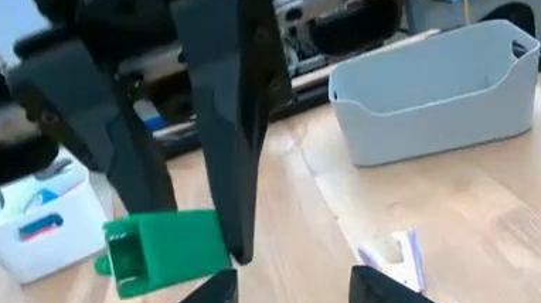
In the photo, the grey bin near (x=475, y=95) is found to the right of the gripper.
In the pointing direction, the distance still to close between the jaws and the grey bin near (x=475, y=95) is 0.33 metres.
